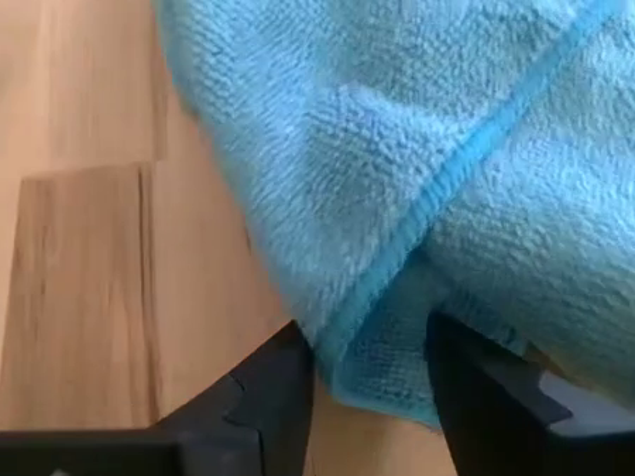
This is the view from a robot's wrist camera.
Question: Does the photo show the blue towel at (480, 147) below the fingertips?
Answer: No.

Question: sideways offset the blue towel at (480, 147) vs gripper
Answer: 2.2cm right.

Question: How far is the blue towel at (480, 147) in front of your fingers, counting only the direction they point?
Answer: 0.6cm.

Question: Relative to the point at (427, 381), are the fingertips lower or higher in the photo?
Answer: Higher.

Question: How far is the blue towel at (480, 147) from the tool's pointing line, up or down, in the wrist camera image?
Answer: 4.3cm up.

